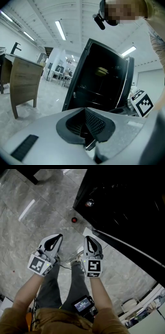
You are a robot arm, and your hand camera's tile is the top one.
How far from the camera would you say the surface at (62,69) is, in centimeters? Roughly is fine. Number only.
377

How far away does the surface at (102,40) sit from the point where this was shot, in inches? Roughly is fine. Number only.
72

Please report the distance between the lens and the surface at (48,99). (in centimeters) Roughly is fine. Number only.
113

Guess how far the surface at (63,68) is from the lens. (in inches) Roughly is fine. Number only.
148

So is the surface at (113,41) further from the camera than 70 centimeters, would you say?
Yes.

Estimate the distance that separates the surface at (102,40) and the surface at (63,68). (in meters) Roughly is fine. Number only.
3.32

